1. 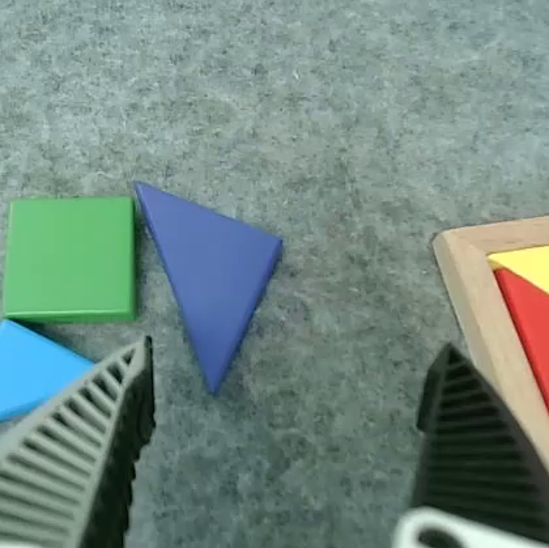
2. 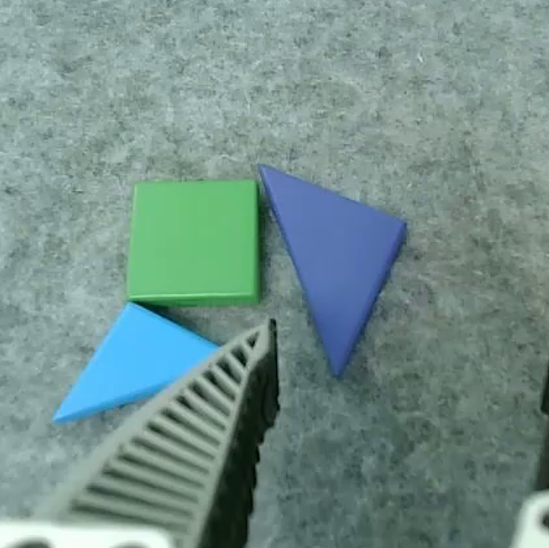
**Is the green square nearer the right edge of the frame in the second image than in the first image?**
yes

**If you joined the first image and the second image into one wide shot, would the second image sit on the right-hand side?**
no

